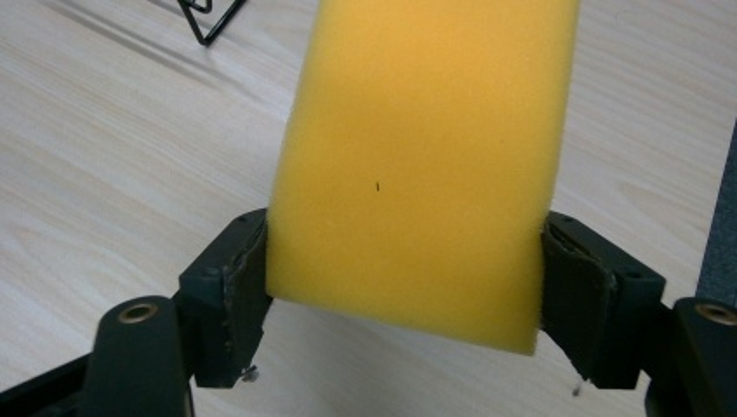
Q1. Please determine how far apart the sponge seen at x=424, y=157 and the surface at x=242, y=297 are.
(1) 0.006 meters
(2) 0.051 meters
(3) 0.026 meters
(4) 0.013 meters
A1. (2) 0.051 meters

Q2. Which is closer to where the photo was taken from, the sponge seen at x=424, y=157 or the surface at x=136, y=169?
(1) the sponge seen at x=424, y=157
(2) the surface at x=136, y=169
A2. (1) the sponge seen at x=424, y=157

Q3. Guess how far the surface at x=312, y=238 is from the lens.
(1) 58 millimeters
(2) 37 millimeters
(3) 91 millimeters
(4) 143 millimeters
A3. (3) 91 millimeters

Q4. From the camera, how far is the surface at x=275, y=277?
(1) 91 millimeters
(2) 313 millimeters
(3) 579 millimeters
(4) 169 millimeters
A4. (1) 91 millimeters

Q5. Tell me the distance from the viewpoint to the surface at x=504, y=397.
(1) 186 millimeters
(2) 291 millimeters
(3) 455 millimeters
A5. (1) 186 millimeters

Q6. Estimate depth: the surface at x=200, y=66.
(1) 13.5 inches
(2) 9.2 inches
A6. (2) 9.2 inches

